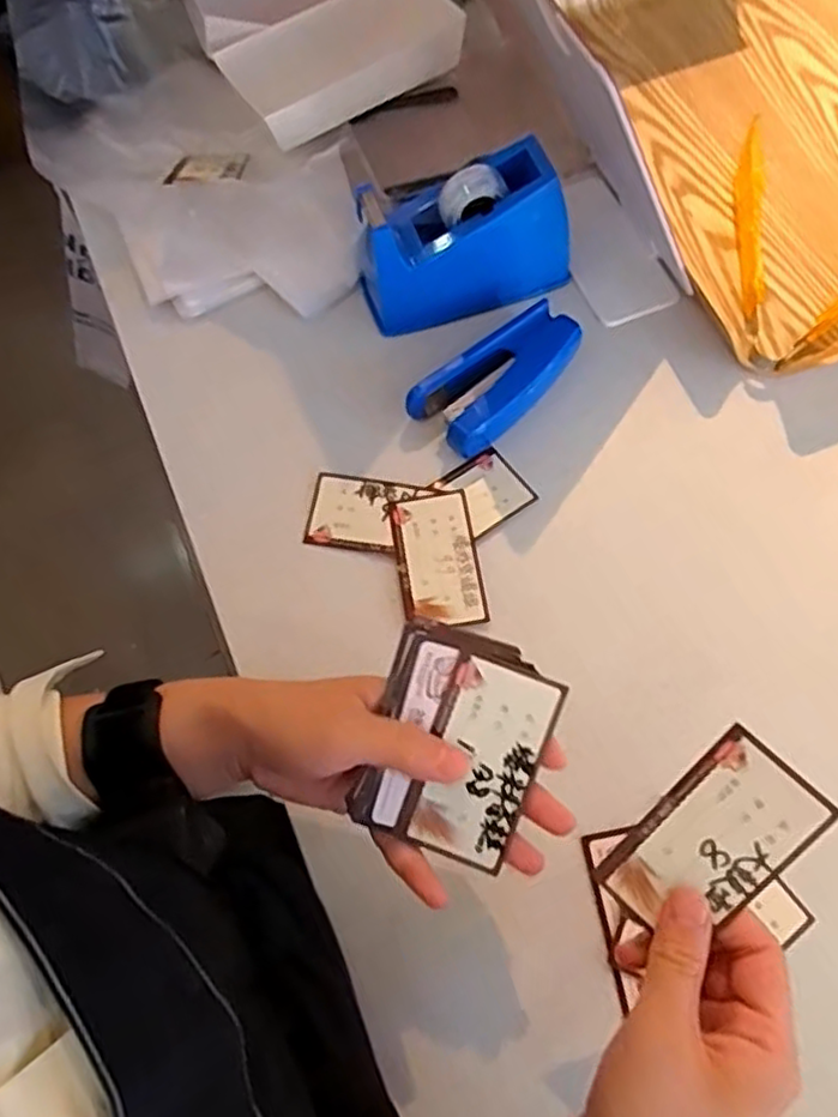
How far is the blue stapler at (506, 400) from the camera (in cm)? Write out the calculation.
Endpoints: (447, 440), (575, 321)
Actual size: about 11.5 cm
Size in pixels = sqrt((575 - 447)^2 + (440 - 321)^2) = 175 px
Focal length: about 760 px
Distance = focal length * actual size / size in pixels = 760 * 11.5 / 175 = 49.9 cm
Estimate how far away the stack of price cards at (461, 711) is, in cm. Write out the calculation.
Endpoints: (495, 640), (418, 847)
Actual size: about 9.6 cm
Size in pixels = sqrt((495 - 418)^2 + (847 - 640)^2) = 221 px
Distance = focal length * actual size / size in pixels = 760 * 9.6 / 221 = 33.0 cm
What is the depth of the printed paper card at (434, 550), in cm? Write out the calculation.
Endpoints: (431, 492), (458, 626)
Actual size: about 8.4 cm
Size in pixels = sqrt((458 - 431)^2 + (626 - 492)^2) = 137 px
Distance = focal length * actual size / size in pixels = 760 * 8.4 / 137 = 46.6 cm
